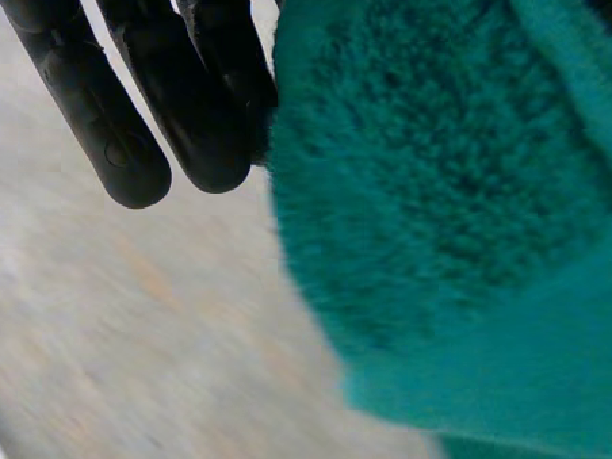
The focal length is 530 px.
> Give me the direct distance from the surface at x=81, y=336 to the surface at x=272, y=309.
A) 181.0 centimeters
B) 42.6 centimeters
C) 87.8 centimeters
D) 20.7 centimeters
D)
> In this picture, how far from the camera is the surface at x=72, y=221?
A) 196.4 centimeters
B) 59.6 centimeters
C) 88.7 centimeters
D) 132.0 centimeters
B)
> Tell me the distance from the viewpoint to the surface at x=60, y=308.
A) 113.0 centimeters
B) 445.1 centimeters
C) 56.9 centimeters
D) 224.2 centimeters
C)
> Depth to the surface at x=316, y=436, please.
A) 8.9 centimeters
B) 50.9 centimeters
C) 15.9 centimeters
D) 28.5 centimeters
B)
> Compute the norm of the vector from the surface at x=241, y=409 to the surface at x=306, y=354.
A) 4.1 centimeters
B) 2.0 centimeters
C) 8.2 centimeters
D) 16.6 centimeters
C)
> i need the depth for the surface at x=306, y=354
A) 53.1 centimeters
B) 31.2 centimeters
A)
